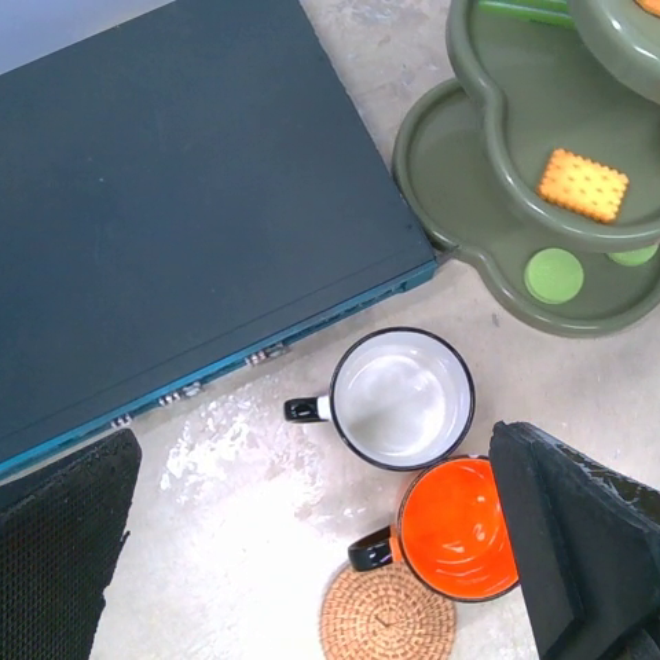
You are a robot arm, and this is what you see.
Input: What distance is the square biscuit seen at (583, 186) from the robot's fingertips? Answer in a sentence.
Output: It's 25.9 cm.
